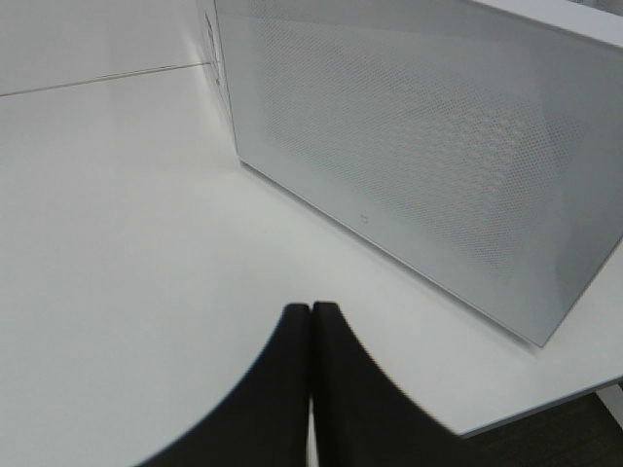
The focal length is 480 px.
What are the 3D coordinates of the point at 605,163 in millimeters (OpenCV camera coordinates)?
(161, -26, 263)

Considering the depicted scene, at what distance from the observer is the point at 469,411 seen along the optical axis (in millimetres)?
360

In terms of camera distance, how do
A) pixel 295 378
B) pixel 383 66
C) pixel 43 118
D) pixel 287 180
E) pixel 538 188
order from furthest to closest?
pixel 43 118
pixel 287 180
pixel 383 66
pixel 538 188
pixel 295 378

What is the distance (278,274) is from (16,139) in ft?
1.262

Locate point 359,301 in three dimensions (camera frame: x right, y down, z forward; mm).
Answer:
(44, 79, 424)

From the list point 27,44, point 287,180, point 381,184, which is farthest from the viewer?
point 27,44

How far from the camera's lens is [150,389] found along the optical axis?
37.2 centimetres

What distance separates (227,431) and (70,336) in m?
0.394

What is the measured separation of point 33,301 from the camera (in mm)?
429

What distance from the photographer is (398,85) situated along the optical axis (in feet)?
1.102

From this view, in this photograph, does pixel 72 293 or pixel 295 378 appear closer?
pixel 295 378

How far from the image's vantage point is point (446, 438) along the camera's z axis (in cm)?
6.5

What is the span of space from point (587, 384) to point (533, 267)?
0.117 m

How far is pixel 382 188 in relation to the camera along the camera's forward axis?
1.335 feet

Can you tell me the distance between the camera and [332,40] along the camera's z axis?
1.171 ft

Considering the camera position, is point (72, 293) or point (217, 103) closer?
point (72, 293)

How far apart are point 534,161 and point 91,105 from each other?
55.3cm

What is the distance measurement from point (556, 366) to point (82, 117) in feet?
1.938

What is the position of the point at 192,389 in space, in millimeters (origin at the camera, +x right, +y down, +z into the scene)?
(-90, 137, 372)

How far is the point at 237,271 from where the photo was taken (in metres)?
0.447

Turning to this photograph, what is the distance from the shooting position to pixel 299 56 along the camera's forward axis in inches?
15.39

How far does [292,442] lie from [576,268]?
0.996ft

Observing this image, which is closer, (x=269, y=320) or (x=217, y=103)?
(x=269, y=320)
